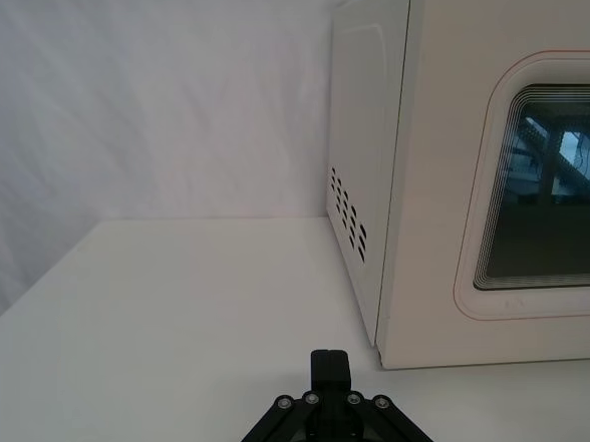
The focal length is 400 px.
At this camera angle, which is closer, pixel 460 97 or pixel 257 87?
pixel 460 97

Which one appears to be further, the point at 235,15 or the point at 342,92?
the point at 235,15

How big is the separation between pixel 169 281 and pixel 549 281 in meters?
0.324

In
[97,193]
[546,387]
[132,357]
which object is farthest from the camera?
[97,193]

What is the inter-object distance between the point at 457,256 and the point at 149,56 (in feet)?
1.306

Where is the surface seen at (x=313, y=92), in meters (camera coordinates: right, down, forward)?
(0.022, -0.154, 0.476)

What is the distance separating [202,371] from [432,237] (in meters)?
0.187

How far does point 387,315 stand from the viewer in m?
0.248

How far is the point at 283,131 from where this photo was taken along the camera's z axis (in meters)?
0.496

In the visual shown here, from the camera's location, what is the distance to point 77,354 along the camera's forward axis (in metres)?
0.302

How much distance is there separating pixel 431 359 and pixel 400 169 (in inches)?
5.42

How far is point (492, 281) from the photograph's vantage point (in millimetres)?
244

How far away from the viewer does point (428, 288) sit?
23.8 centimetres

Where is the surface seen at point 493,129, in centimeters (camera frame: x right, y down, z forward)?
(10.1, -4.7, 19.9)

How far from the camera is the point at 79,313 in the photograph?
349mm

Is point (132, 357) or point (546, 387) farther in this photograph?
point (132, 357)

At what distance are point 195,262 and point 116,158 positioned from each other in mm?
182

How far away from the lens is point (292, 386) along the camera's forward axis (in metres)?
0.273

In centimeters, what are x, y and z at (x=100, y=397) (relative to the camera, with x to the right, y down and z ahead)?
(-12.9, 11.8, 26.6)

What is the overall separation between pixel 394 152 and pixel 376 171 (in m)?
0.042

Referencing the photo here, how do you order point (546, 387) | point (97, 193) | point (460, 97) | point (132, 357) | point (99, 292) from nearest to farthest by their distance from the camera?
point (460, 97) < point (546, 387) < point (132, 357) < point (99, 292) < point (97, 193)

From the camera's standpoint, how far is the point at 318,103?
1.583 feet

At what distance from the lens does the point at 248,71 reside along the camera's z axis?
1.518ft
